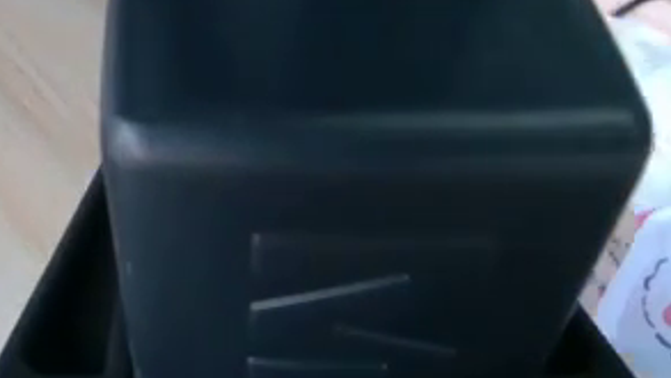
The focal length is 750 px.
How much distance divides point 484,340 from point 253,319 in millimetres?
19

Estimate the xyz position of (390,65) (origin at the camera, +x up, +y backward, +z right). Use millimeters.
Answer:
(8, -52, 4)

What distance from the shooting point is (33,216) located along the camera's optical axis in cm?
34.4

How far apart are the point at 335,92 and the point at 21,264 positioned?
1.007 ft

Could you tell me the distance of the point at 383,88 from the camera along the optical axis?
51mm

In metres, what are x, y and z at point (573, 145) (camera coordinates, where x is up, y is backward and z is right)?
(0.003, -0.051, 0.015)

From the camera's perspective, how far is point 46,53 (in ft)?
1.490

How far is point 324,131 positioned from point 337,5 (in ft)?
0.038

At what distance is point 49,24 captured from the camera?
0.485 m

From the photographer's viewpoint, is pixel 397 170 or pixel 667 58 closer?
pixel 397 170

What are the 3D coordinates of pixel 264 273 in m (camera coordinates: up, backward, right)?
(-0.006, -0.056, -0.005)

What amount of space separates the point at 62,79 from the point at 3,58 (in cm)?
4.3

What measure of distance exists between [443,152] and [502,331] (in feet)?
0.066

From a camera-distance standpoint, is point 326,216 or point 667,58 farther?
point 667,58

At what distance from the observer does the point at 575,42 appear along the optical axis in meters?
0.056

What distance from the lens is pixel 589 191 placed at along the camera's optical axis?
0.053 meters

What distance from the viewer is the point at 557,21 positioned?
2.25 inches

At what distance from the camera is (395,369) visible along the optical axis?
0.215 feet

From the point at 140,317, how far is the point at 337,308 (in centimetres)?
1.6

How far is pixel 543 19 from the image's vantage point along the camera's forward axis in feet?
0.188
